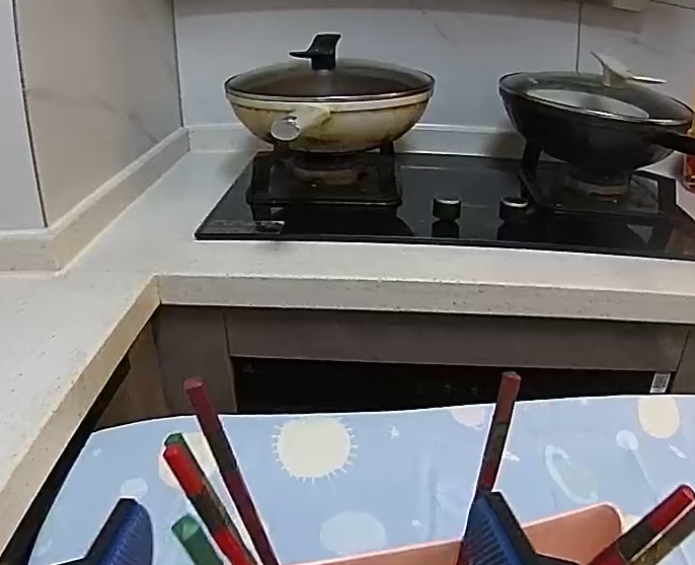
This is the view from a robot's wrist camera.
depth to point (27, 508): 43 centimeters
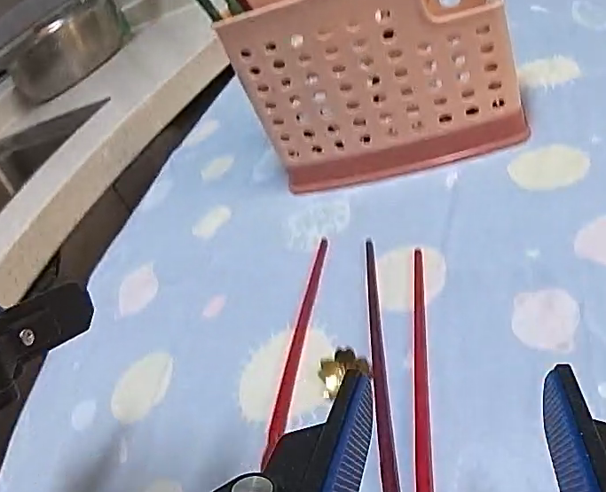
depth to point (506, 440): 21 centimeters
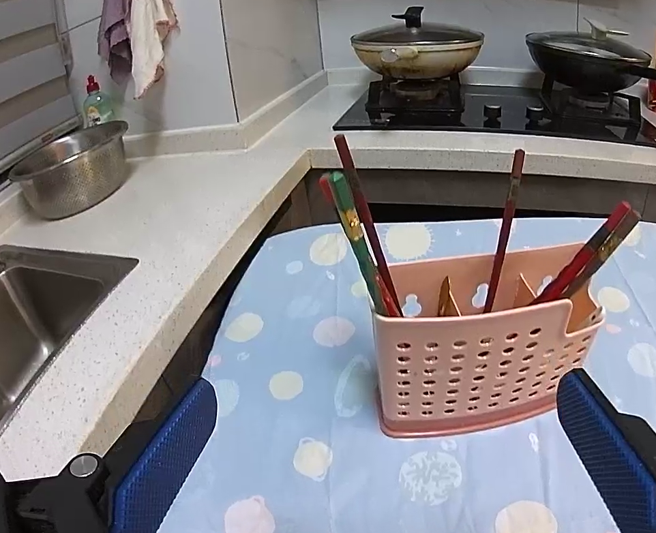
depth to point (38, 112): 76 centimeters
